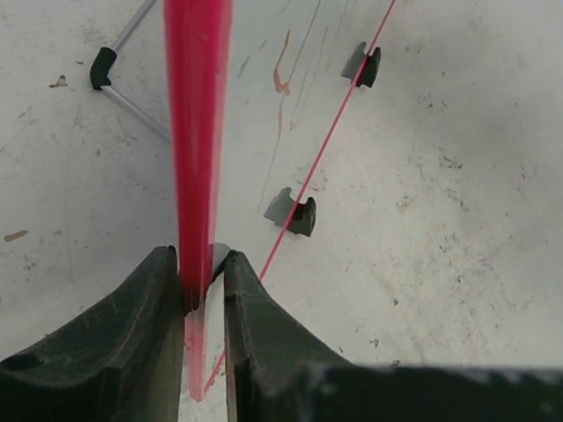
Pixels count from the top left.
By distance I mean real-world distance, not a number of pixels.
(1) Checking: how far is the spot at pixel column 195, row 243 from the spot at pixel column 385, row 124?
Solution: Estimated: 35.5 centimeters.
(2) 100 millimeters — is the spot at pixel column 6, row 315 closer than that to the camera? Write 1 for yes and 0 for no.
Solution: 0
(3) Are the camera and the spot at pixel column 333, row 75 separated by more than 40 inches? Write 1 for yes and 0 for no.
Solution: 0
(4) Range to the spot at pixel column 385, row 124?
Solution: Somewhere near 45.2 centimeters.
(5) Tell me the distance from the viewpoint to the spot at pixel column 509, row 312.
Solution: Somewhere near 49.8 centimeters.
